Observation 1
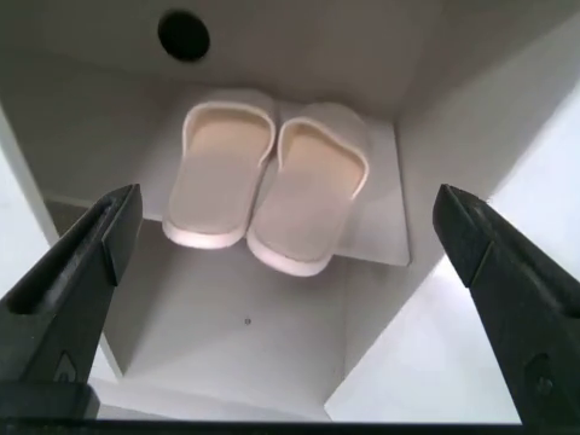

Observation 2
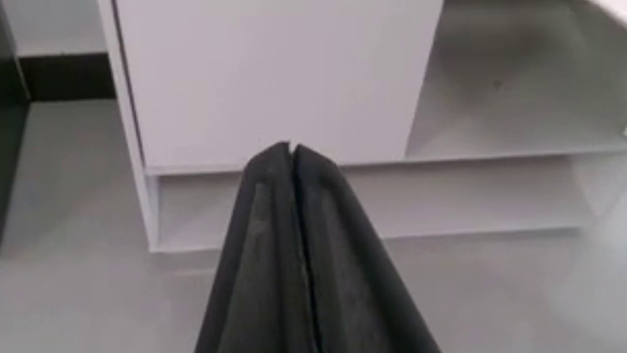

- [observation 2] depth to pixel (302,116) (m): 0.639
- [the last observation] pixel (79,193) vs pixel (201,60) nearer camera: pixel (201,60)
